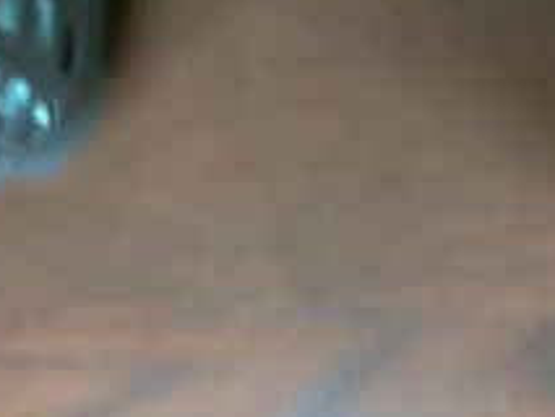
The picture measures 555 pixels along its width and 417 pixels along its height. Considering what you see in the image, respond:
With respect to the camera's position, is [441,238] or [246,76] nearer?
[441,238]

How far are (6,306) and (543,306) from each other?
0.690ft

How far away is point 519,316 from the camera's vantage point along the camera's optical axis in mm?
310

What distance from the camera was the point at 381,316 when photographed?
323 mm

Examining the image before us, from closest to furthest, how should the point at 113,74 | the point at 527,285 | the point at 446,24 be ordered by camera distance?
the point at 527,285, the point at 446,24, the point at 113,74

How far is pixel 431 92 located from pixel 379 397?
0.121 m

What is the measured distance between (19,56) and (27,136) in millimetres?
43

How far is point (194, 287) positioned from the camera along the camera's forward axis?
34.4cm

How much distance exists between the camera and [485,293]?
0.315 metres

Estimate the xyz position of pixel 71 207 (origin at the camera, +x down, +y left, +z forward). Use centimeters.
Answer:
(0.0, 7.9, 36.1)

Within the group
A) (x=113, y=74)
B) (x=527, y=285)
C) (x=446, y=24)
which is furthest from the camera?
(x=113, y=74)

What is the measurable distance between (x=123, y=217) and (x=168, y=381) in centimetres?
6.7

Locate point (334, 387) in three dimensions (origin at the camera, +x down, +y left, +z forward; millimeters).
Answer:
(68, -23, 324)

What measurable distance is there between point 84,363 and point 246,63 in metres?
0.134

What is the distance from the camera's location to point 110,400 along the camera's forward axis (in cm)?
34.5

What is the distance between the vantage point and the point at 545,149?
0.317 meters

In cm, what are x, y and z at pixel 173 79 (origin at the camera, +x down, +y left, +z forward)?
(-5.2, 4.0, 36.0)

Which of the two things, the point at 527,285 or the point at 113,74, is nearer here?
the point at 527,285

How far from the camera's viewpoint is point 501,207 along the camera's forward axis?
0.318m

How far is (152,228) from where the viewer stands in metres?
0.352

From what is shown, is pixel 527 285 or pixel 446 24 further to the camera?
pixel 446 24

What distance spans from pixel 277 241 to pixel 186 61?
0.084m

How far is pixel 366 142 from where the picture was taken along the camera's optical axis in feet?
1.102
